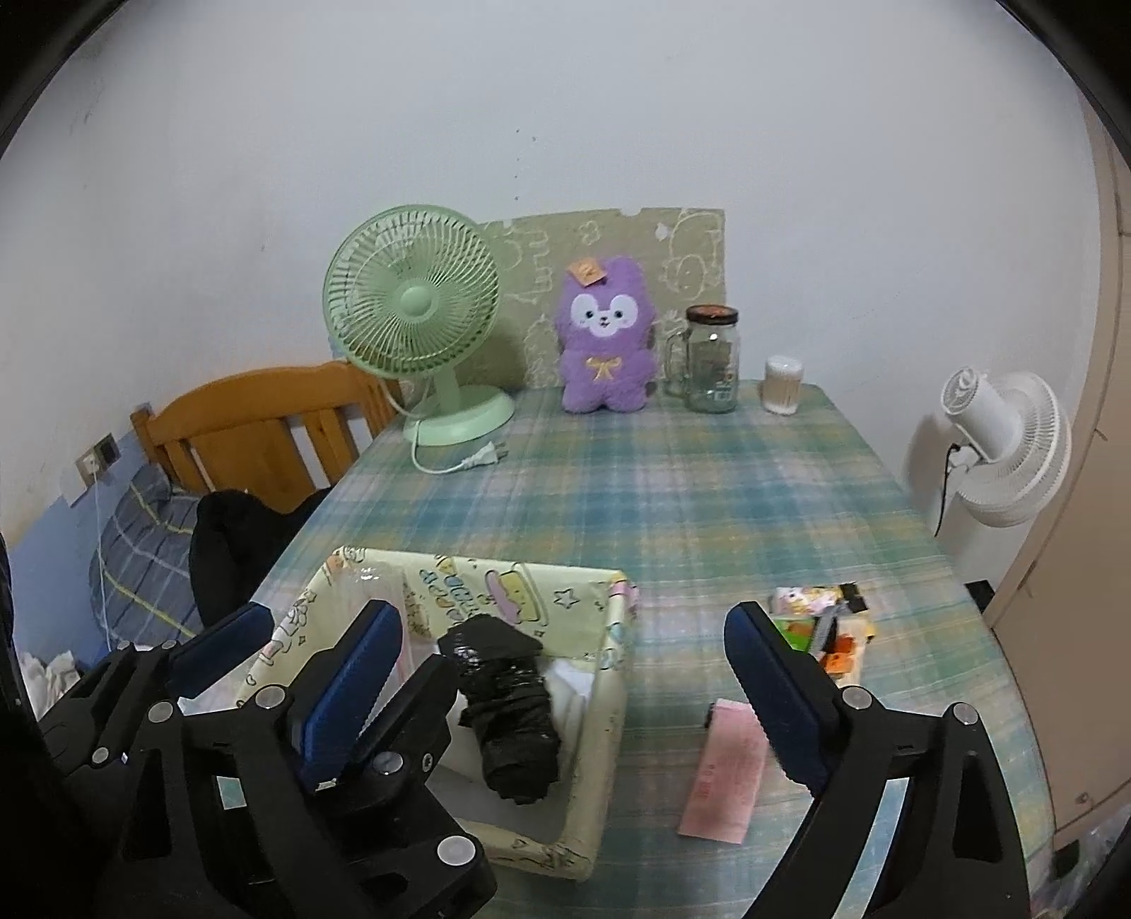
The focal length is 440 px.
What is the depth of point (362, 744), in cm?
8.1
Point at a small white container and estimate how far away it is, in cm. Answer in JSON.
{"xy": [783, 371], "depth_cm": 53.2}
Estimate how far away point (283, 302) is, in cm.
64.9
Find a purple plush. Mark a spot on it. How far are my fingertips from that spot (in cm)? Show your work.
Where the fingertips would meet: pixel (565, 607), depth ≈ 12.9 cm
Purple plush: pixel (602, 320), depth ≈ 56.1 cm
Ahead = object depth - fingertip depth = 56.1 - 12.9 = 43.2 cm
Right of the fingertips ≈ 5.4 cm
Down from the fingertips ≈ -26.3 cm
Total distance = sqrt(ahead^2 + right^2 + down^2) = sqrt(43.2^2 + 5.4^2 + (-26.3)^2) = 50.9 cm
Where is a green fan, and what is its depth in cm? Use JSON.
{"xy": [410, 292], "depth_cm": 43.1}
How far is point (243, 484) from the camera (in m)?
0.887
